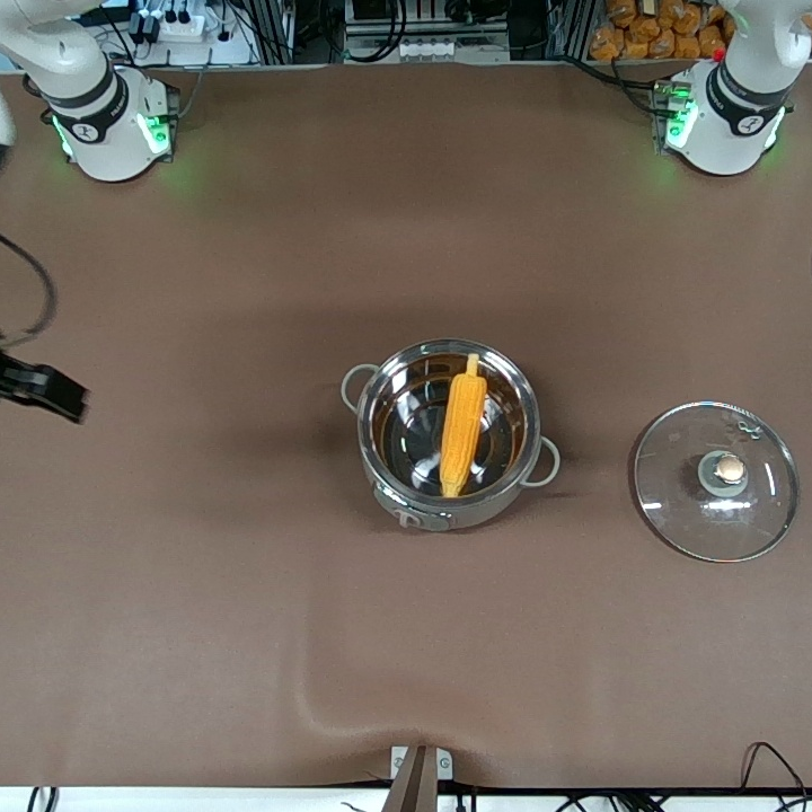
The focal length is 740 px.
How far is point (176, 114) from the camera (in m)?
1.328
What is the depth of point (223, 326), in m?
1.183
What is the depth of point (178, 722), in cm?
97.8
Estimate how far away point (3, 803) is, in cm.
96.0
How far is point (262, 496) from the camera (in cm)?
107.0
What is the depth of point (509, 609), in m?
1.018
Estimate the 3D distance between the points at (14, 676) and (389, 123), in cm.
103.6
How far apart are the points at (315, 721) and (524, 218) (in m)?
0.834
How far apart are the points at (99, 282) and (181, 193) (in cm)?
20.8
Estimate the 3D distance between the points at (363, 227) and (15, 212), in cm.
59.3
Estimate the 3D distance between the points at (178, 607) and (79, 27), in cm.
83.2
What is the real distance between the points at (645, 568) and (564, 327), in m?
0.385
